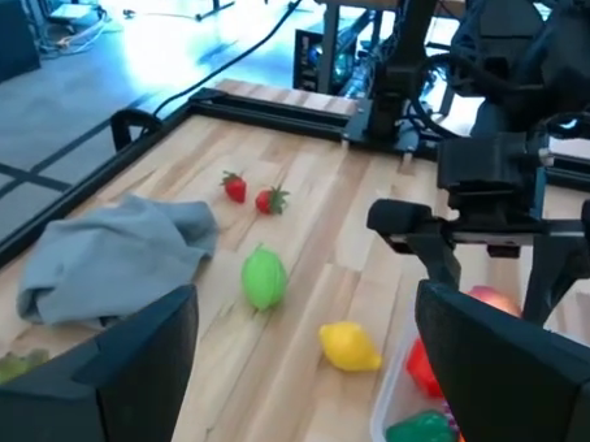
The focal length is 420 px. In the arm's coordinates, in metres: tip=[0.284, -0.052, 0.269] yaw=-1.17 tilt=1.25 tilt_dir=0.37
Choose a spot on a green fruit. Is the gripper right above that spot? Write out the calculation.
Green fruit: pixel (264, 269)
Spot straight below the gripper: below the image
Offset right in the image ≈ 0.002 m
Offset up in the image ≈ 0.249 m
Image right, in the arm's axes = (cos(yaw), sin(yaw)) = (cos(-1.17), sin(-1.17)) = (0.390, -0.921)
Image up, in the arm's axes = (-sin(yaw), cos(yaw)) = (0.921, 0.390)
Move = offset right · image right + offset up · image up = 0.002 · (0.390, -0.921) + 0.249 · (0.921, 0.390) = (0.230, 0.095) m
New position = tip + move = (0.284, -0.052) + (0.230, 0.095) = (0.514, 0.043) m
Length of the move = √(0.230² + 0.095²) = 0.249 m
Lined up (within 0.02 m)? 0.249 ≥ 0.02, so no
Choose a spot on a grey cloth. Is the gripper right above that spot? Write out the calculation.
Grey cloth: pixel (113, 256)
Spot straight below the gripper: below the image
Offset right in the image ≈ -0.158 m
Offset up in the image ≈ 0.257 m
Image right, in the arm's axes = (cos(yaw), sin(yaw)) = (cos(-1.17), sin(-1.17)) = (0.390, -0.921)
Image up, in the arm's axes = (-sin(yaw), cos(yaw)) = (0.921, 0.390)
Move = offset right · image right + offset up · image up = -0.158 · (0.390, -0.921) + 0.257 · (0.921, 0.390) = (0.175, 0.246) m
New position = tip + move = (0.284, -0.052) + (0.175, 0.246) = (0.459, 0.194) m
Length of the move = √(0.175² + 0.246²) = 0.302 m
Lined up (within 0.02 m)? 0.302 ≥ 0.02, so no
